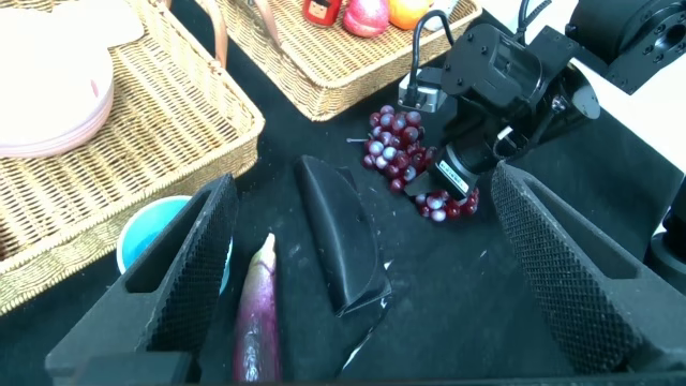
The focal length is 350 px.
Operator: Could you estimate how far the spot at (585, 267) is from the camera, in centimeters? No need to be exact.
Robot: About 8 centimeters
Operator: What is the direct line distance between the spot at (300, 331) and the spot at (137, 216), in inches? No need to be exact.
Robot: About 7 inches
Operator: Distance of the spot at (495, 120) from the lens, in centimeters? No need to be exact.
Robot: About 31 centimeters
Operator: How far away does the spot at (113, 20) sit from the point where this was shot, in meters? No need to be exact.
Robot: About 0.42 meters
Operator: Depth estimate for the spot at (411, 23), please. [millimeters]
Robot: About 589 millimeters
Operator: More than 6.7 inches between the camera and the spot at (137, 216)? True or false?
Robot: True
